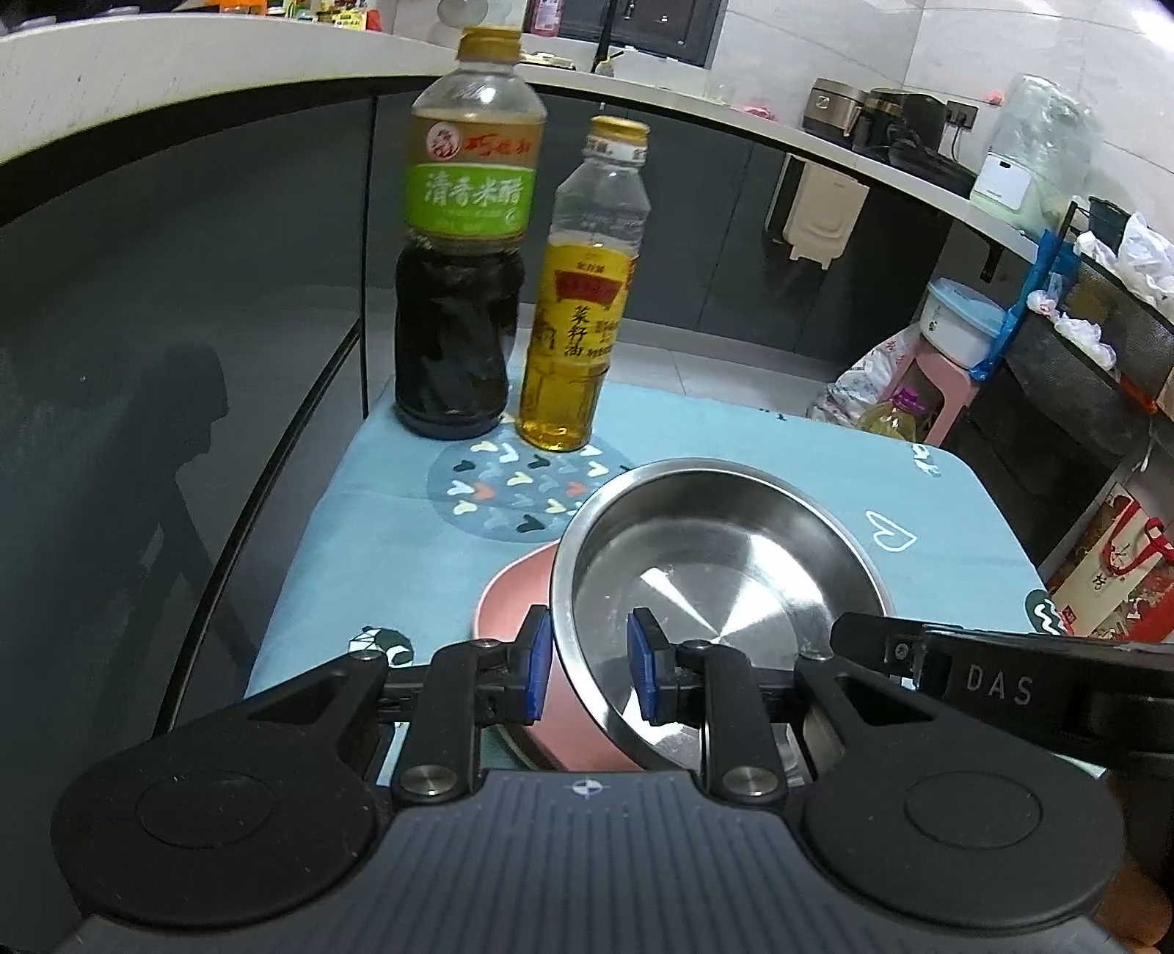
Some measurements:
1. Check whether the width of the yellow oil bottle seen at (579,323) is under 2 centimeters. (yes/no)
No.
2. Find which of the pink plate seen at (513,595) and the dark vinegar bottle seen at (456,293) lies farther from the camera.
dark vinegar bottle
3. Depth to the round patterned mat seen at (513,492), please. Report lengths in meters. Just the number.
0.332
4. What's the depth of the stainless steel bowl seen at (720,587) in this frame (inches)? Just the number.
7.6
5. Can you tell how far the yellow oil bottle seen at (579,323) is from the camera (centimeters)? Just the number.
30.5
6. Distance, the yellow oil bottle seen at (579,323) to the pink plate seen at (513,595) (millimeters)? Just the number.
160
